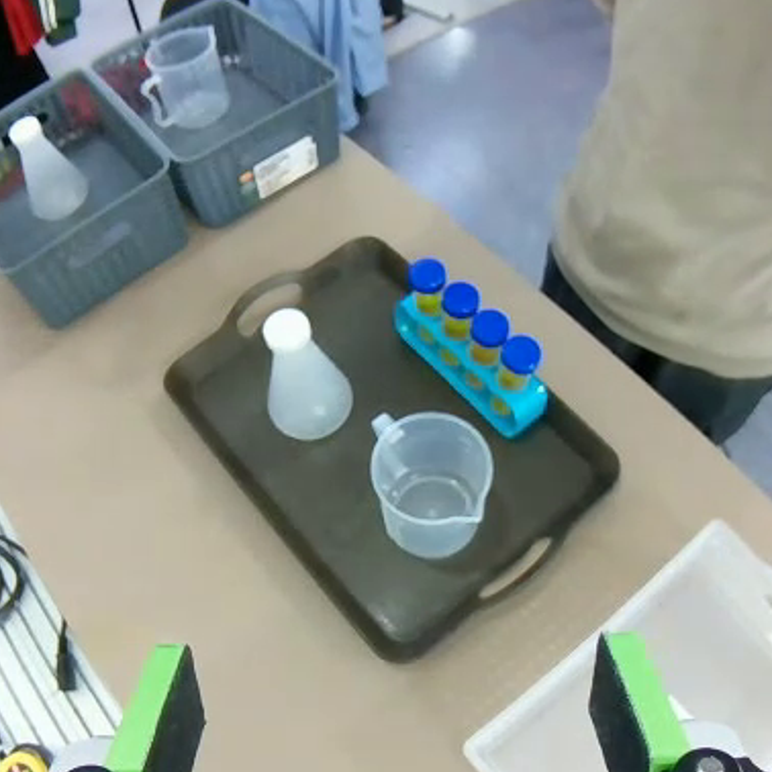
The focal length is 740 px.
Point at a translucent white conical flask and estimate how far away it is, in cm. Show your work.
Location: (309, 399)
Opposite edges: (272, 376), (339, 371)
Size in the image = √((339 − 272)² + (376 − 371)²) = 67 px
Physical size ≈ 6.2 cm
Depth = focal length × physical size ÷ size in the image = 740 × 6.2 ÷ 67 = 68.5 cm
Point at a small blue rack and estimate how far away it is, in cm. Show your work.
Location: (513, 411)
Opposite edges: (406, 296), (534, 421)
Size in the image = √((534 − 406)² + (421 − 296)²) = 179 px
Physical size ≈ 17.7 cm
Depth = focal length × physical size ÷ size in the image = 740 × 17.7 ÷ 179 = 73.2 cm
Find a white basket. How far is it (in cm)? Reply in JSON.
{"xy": [744, 654], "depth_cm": 60.2}
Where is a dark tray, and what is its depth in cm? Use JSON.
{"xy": [405, 603], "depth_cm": 64.8}
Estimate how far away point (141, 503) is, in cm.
71.3
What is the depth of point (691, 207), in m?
0.626
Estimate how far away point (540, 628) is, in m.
0.633
